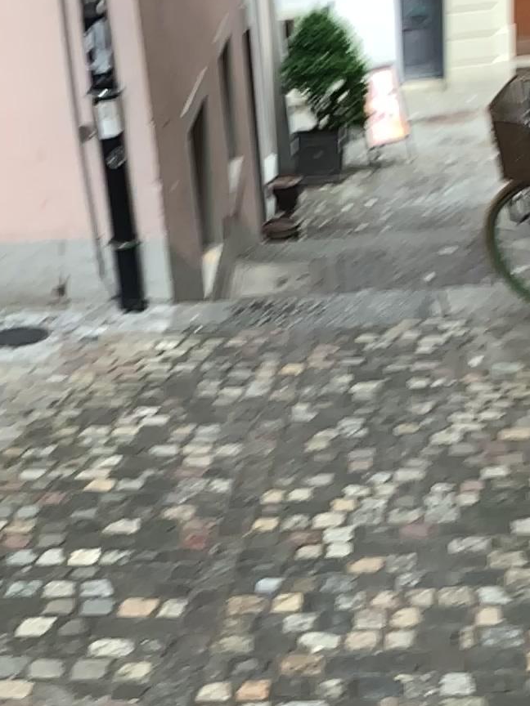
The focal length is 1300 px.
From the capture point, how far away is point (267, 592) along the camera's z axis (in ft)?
11.1

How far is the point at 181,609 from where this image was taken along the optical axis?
3.33m

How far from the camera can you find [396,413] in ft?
15.1

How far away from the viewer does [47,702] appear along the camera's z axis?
2951mm

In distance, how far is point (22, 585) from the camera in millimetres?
3509
